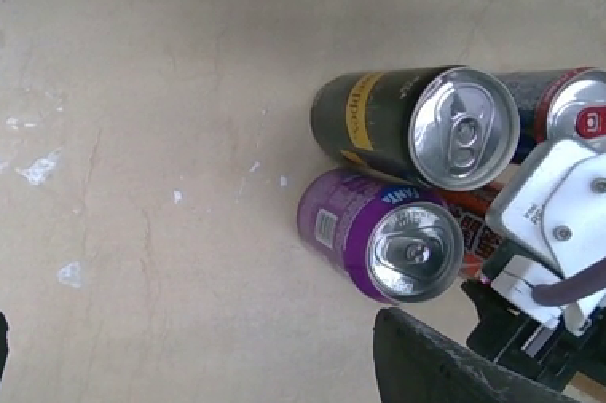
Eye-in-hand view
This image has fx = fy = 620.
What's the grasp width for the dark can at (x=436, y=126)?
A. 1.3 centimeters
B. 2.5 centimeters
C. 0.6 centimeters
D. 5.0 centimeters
D.
